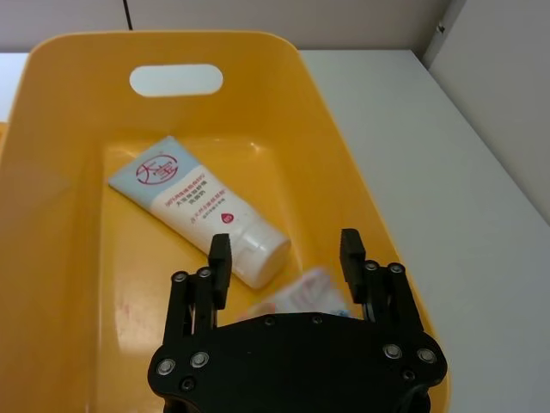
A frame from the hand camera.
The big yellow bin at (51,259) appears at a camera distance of 21.0 centimeters.
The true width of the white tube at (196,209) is 5.4 centimeters.
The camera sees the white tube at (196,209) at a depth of 27.0 centimeters.
